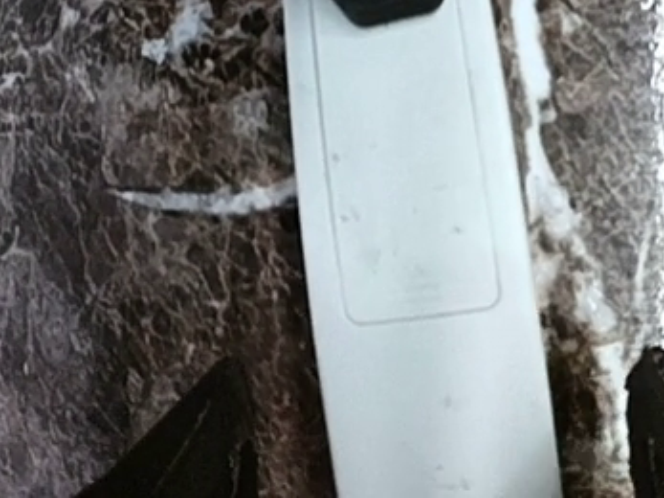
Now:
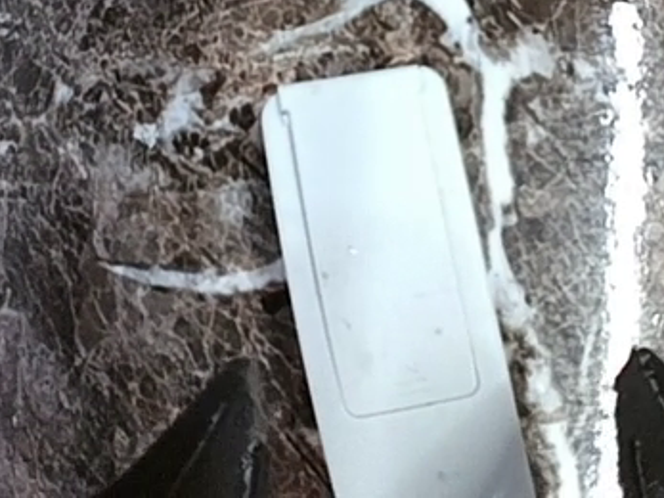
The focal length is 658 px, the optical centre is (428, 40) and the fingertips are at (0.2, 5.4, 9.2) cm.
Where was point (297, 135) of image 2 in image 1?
[318, 21]
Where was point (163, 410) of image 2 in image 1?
[178, 347]
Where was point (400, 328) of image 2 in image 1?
[415, 223]
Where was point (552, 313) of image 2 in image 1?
[600, 218]
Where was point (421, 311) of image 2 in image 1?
[440, 205]
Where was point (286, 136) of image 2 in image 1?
[308, 22]
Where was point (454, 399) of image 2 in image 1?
[471, 311]
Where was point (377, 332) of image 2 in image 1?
[389, 226]
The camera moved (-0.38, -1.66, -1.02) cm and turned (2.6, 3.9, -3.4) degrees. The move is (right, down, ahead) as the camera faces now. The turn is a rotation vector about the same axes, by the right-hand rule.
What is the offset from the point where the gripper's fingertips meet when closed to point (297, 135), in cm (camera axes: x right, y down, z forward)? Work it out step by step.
Match in image 1: (318, 21)
Lens distortion: small
Without the rotation = (318, 21) rotated by (-2.6, -3.9, 3.4) degrees = (272, 43)
Shift in y = 43 − 135 = -92 px
Pixels from centre = 43 − 40 = 3 px
Depth = (focal length × move down − pixels from centre × move ahead) ÷ shift = (658 × (-1.66) − 3 × (-1.02)) ÷ (-92) = (-1092.28 − (-3.06)) ÷ (-92) = -1089.22 ÷ (-92) = 11.8 cm
Right of the camera = (x − centre x) × depth ÷ focal length = (297 − 428) × 11.8 ÷ 658 = -2.3 cm
Down from the camera = (y − centre y) × depth ÷ focal length = (135 − 40) × 11.8 ÷ 658 = 1.7 cm
From the fingertips = (right, down, depth) − fingertips = (-2.3, 1.7, 11.8) − (0.2, 5.4, 9.2) = (-2.5, -3.7, 2.6) cm
Between the fingers? no
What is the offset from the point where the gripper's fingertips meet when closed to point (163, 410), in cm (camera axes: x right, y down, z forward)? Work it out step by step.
Match in image 1: (178, 347)
Lens distortion: too large to triangulate
Depth ≈ 11.7 cm
Right of the camera ≈ -5.6 cm
Down from the camera ≈ 7.9 cm
From the fingertips = (right, down, depth) − fingertips = (-5.6, 7.9, 11.7) − (0.2, 5.4, 9.2) = (-5.8, 2.5, 2.5) cm
Between the fingers? no
